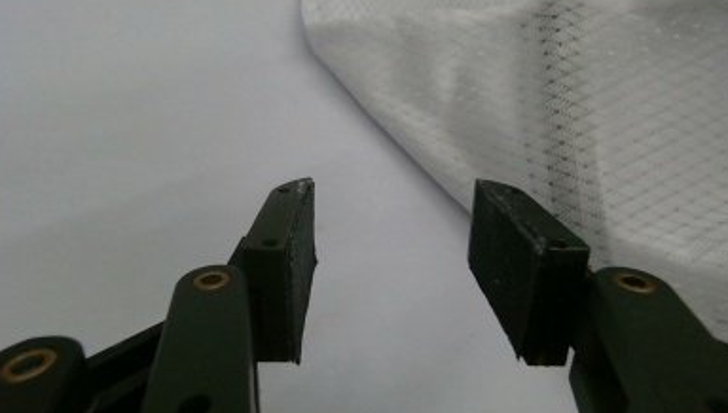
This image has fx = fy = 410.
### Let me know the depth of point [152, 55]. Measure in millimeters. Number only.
190

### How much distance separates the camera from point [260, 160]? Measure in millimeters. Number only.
184

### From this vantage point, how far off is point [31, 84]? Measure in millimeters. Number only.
164

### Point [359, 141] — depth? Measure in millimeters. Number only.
207

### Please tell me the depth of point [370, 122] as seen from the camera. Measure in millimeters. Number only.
215

